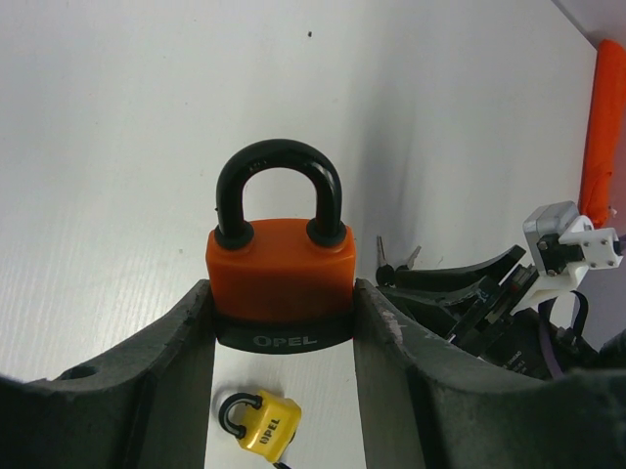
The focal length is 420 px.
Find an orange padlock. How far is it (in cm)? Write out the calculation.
Position in the image: (281, 259)
Opposite edges: (207, 246), (354, 246)
Size in pixels = 354 - 207 = 147 px
Actual size ~ 4.3 cm
Depth = focal length * actual size / size in pixels = 420 * 4.3 / 147 = 12.3 cm
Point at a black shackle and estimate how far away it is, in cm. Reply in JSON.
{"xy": [272, 153], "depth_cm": 10.4}
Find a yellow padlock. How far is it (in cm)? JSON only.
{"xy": [266, 430], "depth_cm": 33.2}
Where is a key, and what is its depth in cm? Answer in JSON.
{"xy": [384, 274], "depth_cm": 42.1}
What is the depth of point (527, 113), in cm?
56.7
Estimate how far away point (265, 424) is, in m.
0.33
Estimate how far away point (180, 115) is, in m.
0.30
